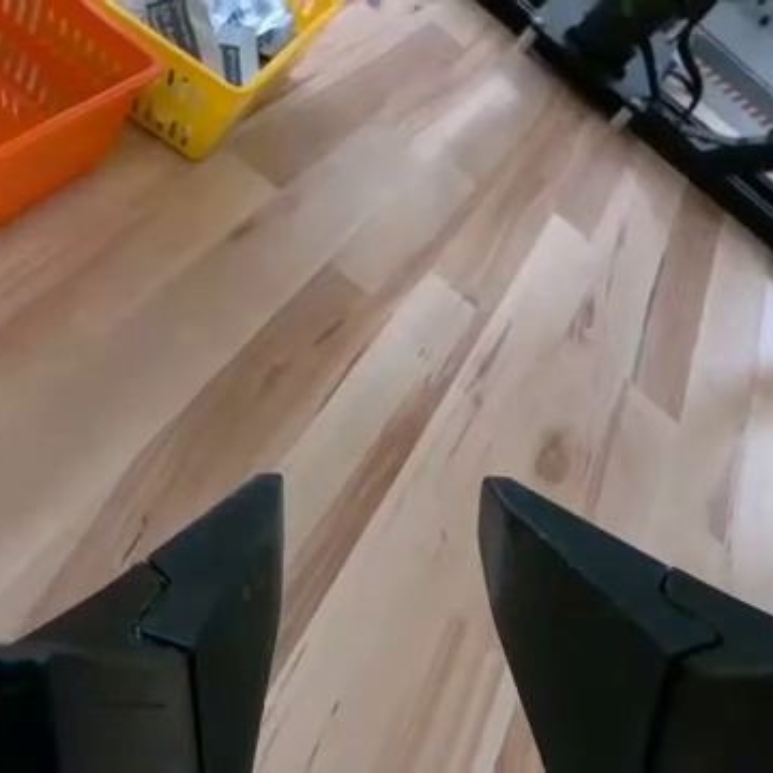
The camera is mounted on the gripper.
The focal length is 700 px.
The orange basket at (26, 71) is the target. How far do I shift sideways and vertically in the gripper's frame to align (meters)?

Go 0.142 meters to the left and 0.085 meters up.

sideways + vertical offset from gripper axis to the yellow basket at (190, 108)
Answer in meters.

In the gripper's own frame, pointing the fingers straight at the yellow basket at (190, 108) calls for a shift of 0.069 meters to the left and 0.069 meters up.

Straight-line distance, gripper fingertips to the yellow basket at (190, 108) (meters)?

Around 0.267 meters, I'd say.

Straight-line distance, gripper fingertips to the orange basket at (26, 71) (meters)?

Around 0.297 meters, I'd say.

